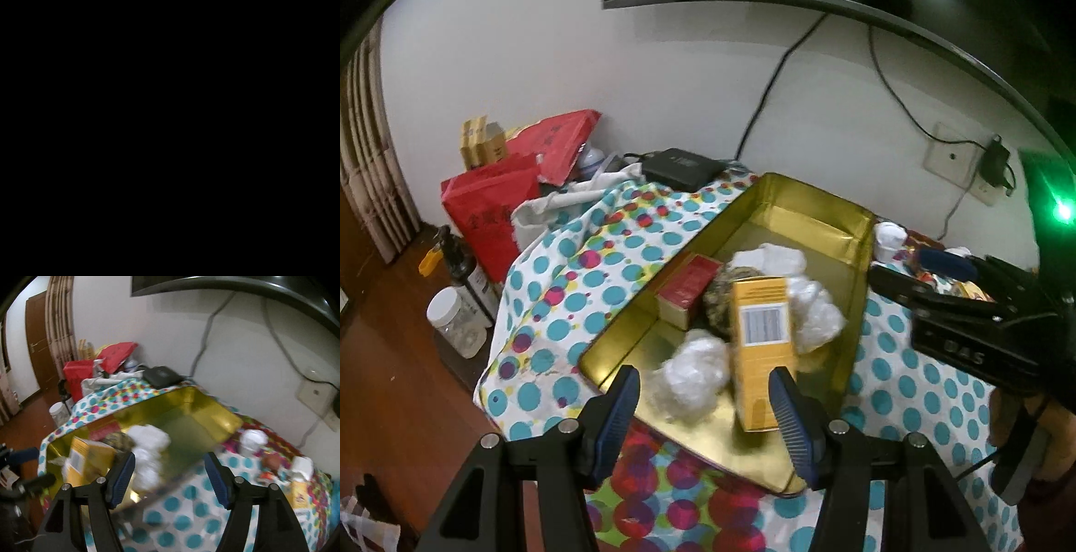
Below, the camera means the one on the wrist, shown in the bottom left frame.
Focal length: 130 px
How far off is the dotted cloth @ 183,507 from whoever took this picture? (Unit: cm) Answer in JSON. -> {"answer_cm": 15.7}
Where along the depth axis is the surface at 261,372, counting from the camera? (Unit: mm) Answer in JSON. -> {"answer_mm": 238}
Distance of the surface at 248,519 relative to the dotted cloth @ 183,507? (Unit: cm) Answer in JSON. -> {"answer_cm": 14.2}
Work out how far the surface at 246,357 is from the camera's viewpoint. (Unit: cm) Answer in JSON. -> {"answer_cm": 24.9}
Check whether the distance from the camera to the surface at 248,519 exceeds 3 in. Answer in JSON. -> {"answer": false}
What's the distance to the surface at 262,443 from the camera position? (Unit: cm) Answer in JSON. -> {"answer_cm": 19.2}
